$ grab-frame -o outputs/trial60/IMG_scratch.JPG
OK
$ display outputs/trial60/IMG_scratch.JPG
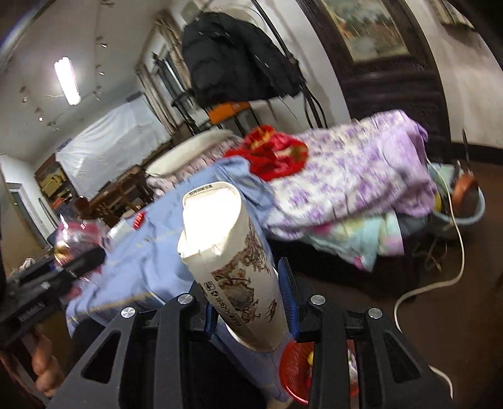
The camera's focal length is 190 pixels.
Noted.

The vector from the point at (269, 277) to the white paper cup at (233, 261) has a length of 0.027 m.
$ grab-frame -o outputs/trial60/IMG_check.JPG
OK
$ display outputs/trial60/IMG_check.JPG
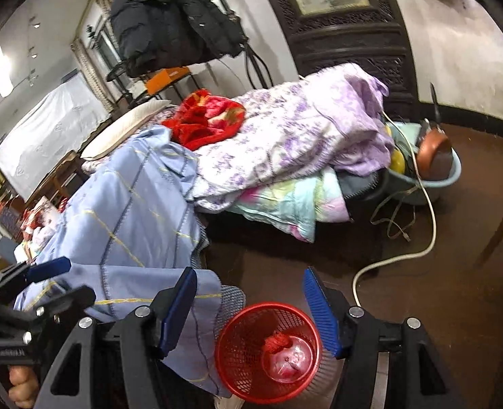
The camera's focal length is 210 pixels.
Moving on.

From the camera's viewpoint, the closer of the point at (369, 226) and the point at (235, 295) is the point at (235, 295).
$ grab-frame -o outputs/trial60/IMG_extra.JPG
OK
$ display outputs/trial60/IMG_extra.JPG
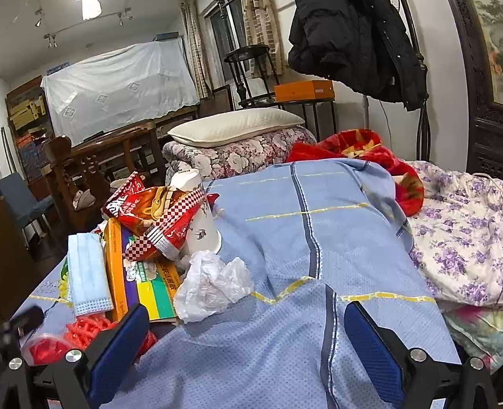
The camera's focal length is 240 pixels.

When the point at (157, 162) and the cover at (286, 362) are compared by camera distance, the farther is the point at (157, 162).
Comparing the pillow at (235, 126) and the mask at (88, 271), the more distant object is the pillow.
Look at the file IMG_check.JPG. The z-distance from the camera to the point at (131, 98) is 1.706 m.
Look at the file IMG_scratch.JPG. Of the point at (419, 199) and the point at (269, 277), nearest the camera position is the point at (269, 277).
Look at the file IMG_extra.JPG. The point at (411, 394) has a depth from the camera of 0.041 m.
